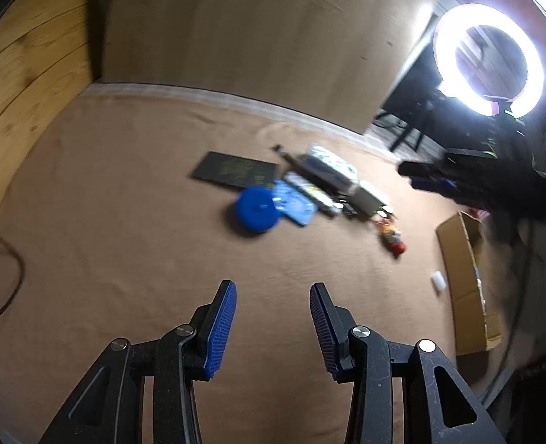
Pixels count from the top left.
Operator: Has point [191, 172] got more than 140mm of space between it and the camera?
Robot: Yep.
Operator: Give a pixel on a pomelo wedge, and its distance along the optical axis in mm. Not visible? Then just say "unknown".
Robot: unknown
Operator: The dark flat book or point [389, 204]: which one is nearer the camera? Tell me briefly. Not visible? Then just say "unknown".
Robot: Going with the dark flat book.
